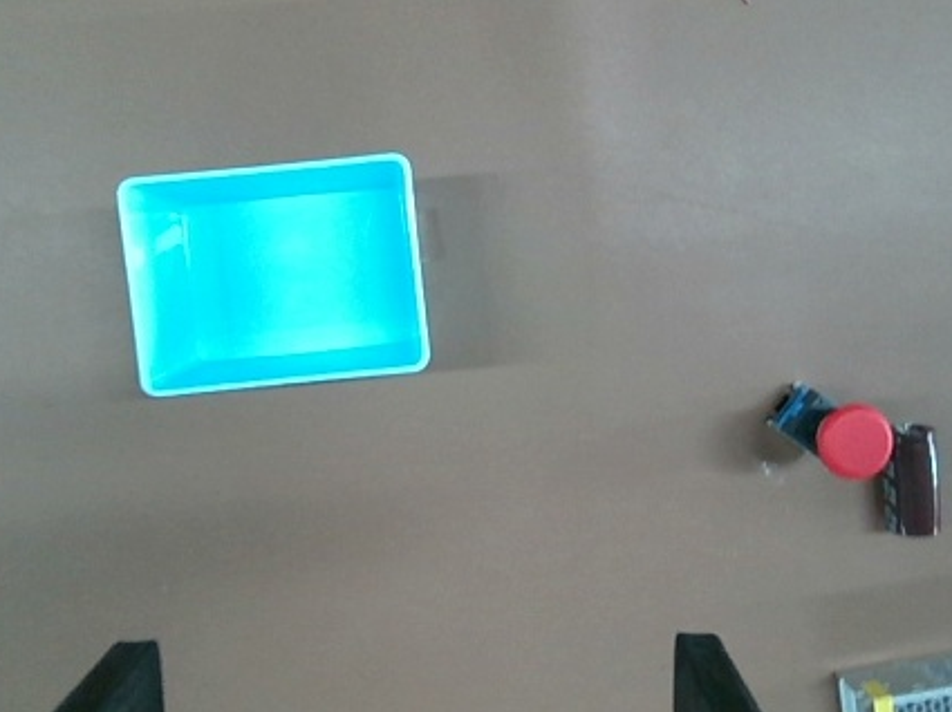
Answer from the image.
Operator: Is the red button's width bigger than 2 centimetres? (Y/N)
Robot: Y
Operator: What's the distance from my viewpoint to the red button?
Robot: Approx. 43.6 centimetres
